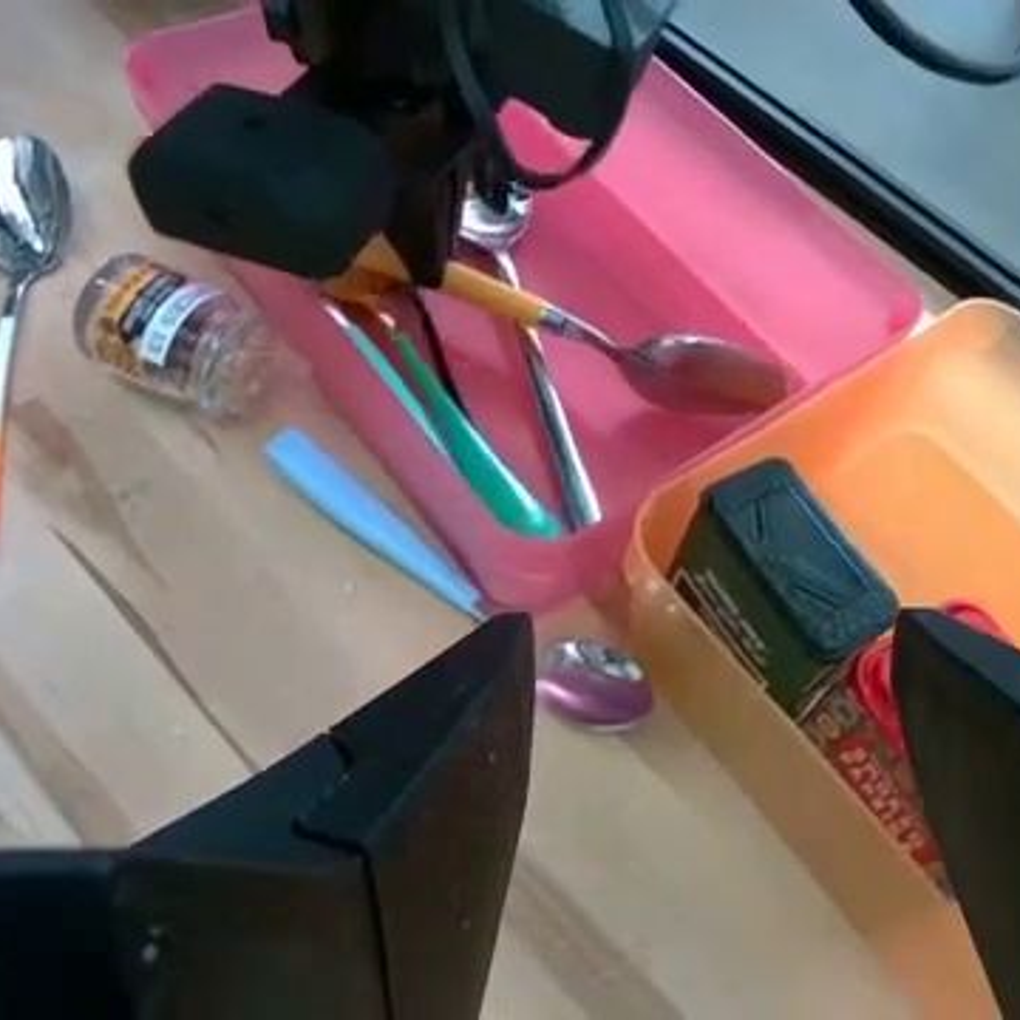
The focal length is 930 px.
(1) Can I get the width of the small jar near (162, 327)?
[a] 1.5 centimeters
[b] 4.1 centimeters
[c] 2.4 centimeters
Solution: [b] 4.1 centimeters
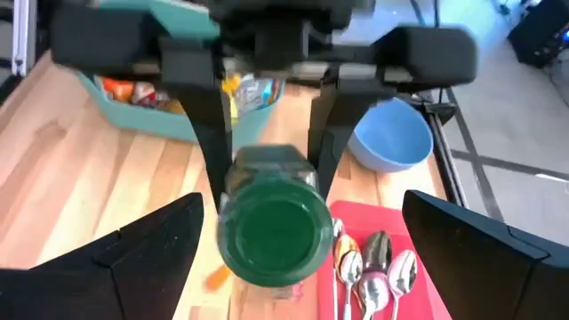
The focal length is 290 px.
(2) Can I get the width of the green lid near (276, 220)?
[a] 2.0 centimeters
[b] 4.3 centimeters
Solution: [b] 4.3 centimeters
